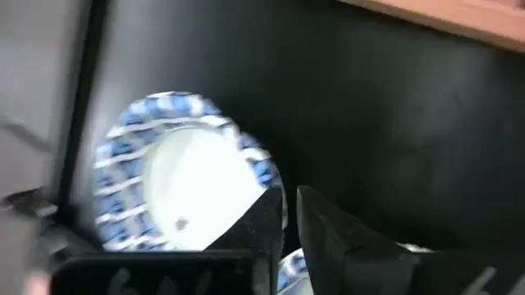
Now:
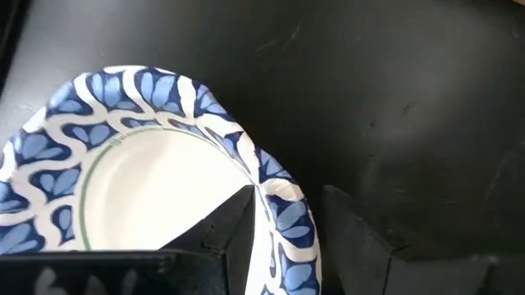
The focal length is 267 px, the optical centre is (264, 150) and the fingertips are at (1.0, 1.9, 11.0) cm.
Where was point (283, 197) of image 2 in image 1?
[256, 157]
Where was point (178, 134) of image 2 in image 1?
[194, 130]
